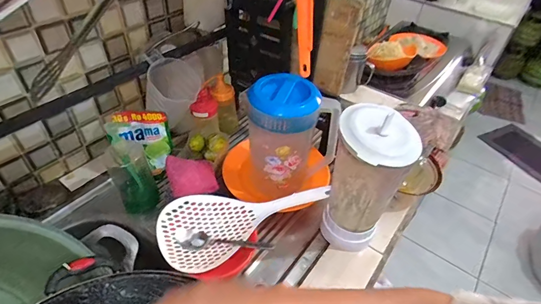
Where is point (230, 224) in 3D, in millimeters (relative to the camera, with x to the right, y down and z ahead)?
(-70, 125, 581)

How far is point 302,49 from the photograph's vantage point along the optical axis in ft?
1.852

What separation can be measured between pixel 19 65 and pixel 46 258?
1.006 ft

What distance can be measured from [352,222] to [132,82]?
0.528 m

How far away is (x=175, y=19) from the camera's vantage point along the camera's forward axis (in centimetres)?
70.9

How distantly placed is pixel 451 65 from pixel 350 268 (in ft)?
4.069

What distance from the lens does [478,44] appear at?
167.3 centimetres

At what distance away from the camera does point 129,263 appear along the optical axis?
517 millimetres

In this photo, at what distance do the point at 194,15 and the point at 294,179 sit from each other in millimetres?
406

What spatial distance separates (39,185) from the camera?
25.48 inches

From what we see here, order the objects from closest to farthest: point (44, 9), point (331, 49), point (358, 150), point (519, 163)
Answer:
point (358, 150), point (44, 9), point (331, 49), point (519, 163)

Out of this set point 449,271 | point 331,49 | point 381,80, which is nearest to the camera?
point 331,49

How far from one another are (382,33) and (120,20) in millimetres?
1466

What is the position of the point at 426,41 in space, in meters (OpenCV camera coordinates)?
(0.620, -0.439, 1.333)

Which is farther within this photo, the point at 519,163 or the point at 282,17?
the point at 519,163

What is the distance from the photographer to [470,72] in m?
1.379

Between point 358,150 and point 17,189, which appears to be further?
point 17,189

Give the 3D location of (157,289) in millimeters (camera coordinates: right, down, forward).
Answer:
(-157, 190, 463)

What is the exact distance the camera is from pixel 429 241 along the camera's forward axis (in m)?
1.779

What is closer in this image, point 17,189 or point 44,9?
point 44,9

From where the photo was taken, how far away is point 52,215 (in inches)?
24.64

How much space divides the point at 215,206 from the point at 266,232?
0.469 feet

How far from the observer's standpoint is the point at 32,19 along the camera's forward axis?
520 millimetres
